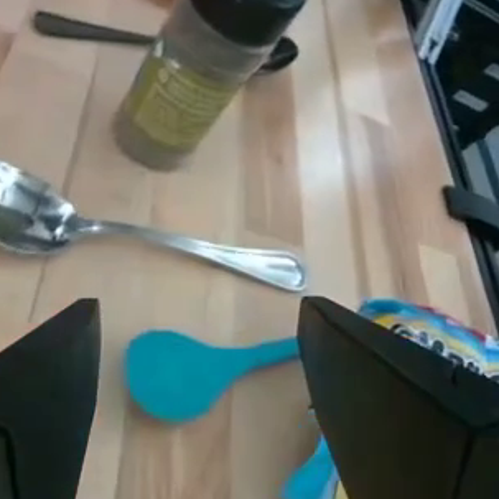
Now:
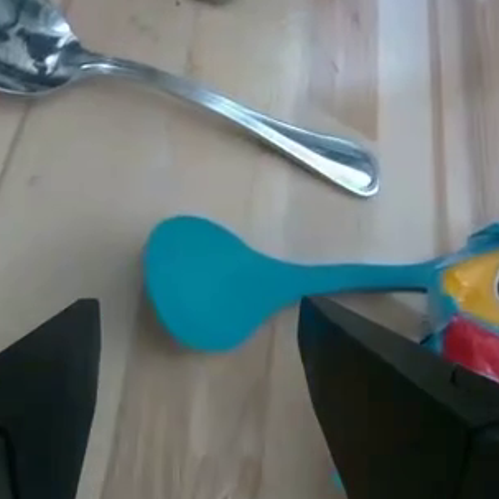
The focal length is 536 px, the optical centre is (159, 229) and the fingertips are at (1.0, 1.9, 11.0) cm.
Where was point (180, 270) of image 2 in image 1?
[152, 368]
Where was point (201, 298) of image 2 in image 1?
[170, 380]
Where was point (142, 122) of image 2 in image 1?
[121, 261]
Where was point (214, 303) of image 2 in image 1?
[180, 382]
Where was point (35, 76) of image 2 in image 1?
[49, 242]
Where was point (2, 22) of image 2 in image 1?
[29, 212]
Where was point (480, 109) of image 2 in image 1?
[393, 209]
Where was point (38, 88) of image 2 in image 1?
[51, 248]
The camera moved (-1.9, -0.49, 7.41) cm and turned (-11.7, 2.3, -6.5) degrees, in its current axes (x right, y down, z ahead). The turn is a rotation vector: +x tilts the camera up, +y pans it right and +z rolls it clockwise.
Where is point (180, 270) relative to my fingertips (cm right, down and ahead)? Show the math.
In image 1: (152, 368)
Lens distortion: small
With the camera's turn undone = (152, 368) rotated by (11.7, -2.3, 6.5) degrees = (122, 253)
Shift in x = 122 − 180 = -58 px
Pixels from centre = 122 − 159 = -37 px
Depth = (focal length × move right − pixels from centre × move ahead) ÷ shift = (536 × (-1.9) − (-37) × 7.41) ÷ (-58) = (-1018.4 − (-274.17)) ÷ (-58) = -744.23 ÷ (-58) = 12.8 cm
Right of the camera = (x − centre x) × depth ÷ focal length = (180 − 159) × 12.8 ÷ 536 = 0.5 cm
Down from the camera = (y − centre y) × depth ÷ focal length = (270 − 229) × 12.8 ÷ 536 = 1.0 cm
Offset = (right, down, depth) − fingertips = (0.5, 1.0, 12.8) − (1.0, 1.9, 11.0) = (-0.5, -0.9, 1.8) cm
Is that point where the fingertips would close? no
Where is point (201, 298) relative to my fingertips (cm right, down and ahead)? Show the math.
In image 1: (170, 380)
Lens distortion: small
With the camera's turn undone = (170, 380) rotated by (11.7, -2.3, 6.5) degrees = (138, 266)
Shift in x = 138 − 201 = -63 px
Pixels from centre = 138 − 159 = -21 px
Depth = (focal length × move right − pixels from centre × move ahead) ÷ shift = (536 × (-1.9) − (-21) × 7.41) ÷ (-63) = (-1018.4 − (-155.61)) ÷ (-63) = -862.79 ÷ (-63) = 13.7 cm
Right of the camera = (x − centre x) × depth ÷ focal length = (201 − 159) × 13.7 ÷ 536 = 1.1 cm
Down from the camera = (y − centre y) × depth ÷ focal length = (298 − 229) × 13.7 ÷ 536 = 1.8 cm
Offset = (right, down, depth) − fingertips = (1.1, 1.8, 13.7) − (1.0, 1.9, 11.0) = (0.1, -0.1, 2.7) cm
Is that point where the fingertips would close? no
